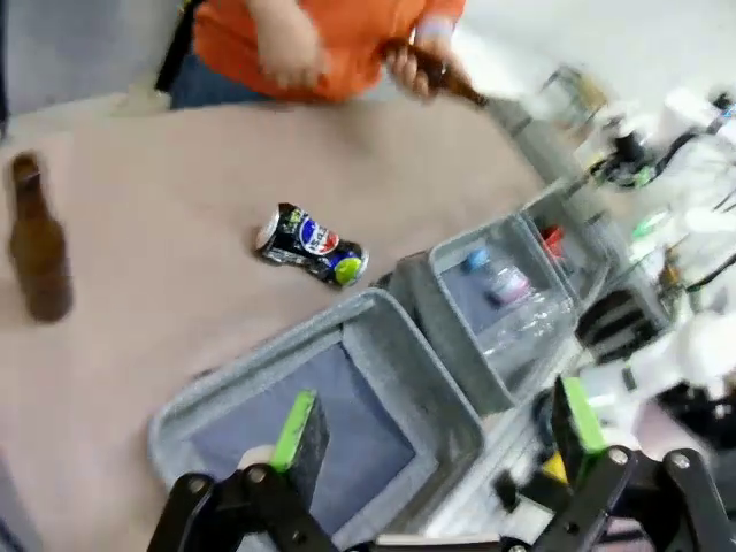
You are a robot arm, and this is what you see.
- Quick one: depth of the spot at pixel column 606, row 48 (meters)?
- 2.664 m
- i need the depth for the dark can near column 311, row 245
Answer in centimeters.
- 48.1 cm
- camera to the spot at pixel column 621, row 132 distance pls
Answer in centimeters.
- 67.3 cm
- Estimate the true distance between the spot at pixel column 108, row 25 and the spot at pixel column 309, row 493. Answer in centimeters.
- 211.2 cm
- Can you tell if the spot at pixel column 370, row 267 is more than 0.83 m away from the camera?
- no
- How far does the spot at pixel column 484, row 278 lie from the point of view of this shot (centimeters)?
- 68.7 cm
